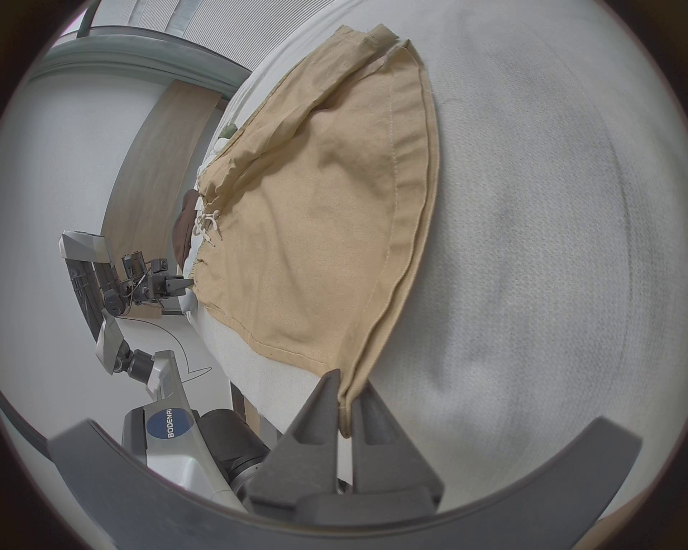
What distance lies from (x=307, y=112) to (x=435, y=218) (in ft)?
0.510

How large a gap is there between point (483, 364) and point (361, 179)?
116 mm

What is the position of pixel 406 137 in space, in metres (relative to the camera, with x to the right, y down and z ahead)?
(0.033, -0.072, 0.080)

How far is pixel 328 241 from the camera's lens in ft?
0.394

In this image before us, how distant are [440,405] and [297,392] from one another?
113 mm

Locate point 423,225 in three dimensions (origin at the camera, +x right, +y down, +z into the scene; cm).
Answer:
(3.6, -2.3, 7.8)

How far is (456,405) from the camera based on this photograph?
0.217 ft

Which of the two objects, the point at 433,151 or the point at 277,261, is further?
the point at 277,261

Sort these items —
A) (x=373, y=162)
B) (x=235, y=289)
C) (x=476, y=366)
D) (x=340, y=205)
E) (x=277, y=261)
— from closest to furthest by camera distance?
(x=476, y=366) → (x=373, y=162) → (x=340, y=205) → (x=277, y=261) → (x=235, y=289)

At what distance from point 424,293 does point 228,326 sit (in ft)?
0.837

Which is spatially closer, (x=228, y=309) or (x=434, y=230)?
(x=434, y=230)

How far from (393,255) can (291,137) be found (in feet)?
0.554

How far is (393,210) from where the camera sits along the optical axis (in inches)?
3.58

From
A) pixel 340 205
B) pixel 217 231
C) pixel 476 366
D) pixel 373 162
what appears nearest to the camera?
pixel 476 366

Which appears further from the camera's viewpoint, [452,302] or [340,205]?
[340,205]

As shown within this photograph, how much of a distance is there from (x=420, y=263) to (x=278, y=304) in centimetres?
11.5

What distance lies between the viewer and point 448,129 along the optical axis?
73 millimetres

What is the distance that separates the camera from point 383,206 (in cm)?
9.6

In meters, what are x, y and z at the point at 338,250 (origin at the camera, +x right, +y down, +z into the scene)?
(-0.003, -0.016, 0.115)

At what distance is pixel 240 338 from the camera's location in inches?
8.36

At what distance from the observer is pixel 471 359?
66mm

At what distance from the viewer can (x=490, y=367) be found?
0.060 metres

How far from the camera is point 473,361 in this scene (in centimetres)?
6.5
